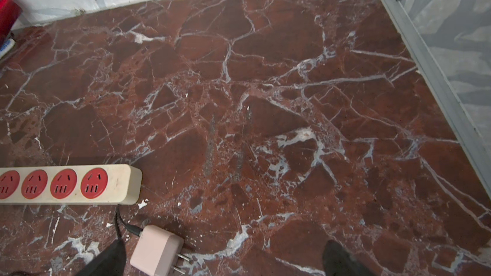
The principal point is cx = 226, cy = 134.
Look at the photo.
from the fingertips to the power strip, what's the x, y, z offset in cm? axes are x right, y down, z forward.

[-17.6, 0.8, 16.1]

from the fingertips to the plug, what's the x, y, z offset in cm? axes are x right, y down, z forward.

[-7.4, 7.2, 12.4]

